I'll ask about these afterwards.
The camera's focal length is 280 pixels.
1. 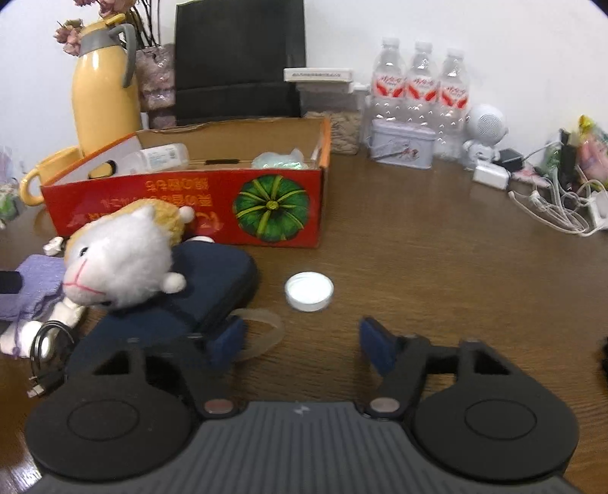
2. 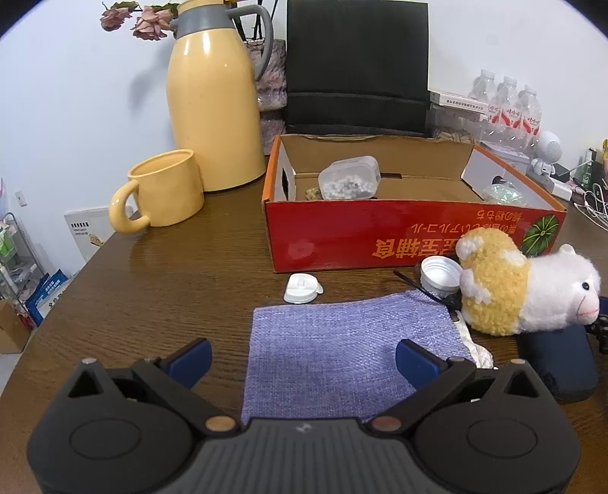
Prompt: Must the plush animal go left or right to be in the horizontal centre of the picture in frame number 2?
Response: Left.

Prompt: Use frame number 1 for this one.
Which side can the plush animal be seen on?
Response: Left.

